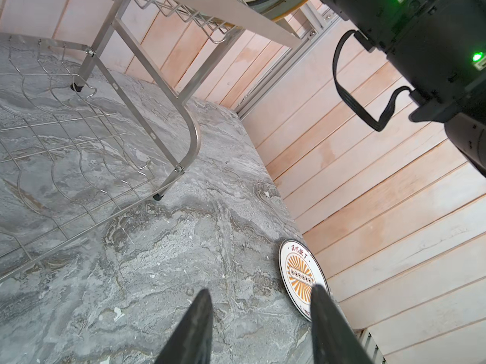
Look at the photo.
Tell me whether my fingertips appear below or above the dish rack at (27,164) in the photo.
below
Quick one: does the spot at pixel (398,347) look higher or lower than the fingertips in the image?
lower
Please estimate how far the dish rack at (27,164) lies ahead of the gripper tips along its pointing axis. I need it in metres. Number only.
0.219
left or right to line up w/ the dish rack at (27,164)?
left
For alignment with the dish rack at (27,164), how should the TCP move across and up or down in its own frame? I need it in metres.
left: 0.294, down: 0.071
